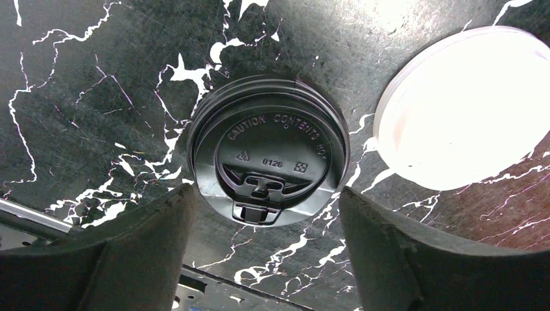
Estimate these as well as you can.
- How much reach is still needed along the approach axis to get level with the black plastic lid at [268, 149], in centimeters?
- Still 1.4 centimeters.
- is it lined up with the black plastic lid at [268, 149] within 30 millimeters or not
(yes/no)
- Yes.
